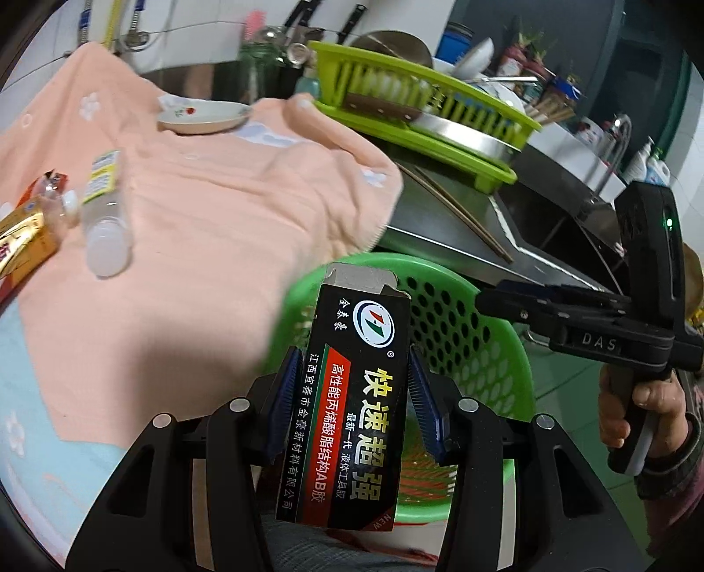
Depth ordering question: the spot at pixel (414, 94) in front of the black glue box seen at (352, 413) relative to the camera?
No
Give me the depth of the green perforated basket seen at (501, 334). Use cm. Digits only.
27.9
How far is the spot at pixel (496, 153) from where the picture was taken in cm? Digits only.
37.7
